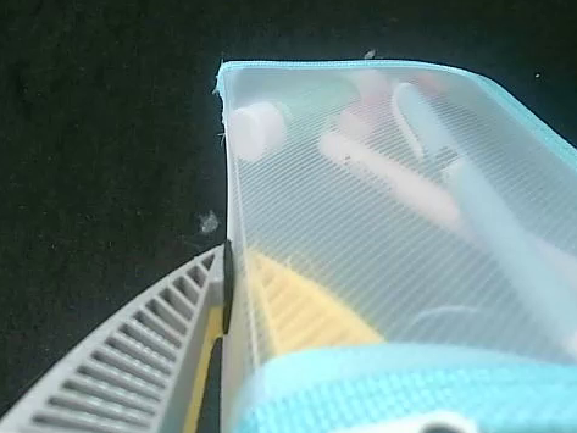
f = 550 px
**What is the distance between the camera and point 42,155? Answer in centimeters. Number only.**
25

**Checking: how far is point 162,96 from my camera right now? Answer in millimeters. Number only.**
248

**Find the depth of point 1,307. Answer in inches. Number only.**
10

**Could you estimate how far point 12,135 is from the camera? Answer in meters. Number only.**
0.25

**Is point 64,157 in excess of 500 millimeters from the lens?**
No.

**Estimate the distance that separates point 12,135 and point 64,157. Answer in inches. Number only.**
1

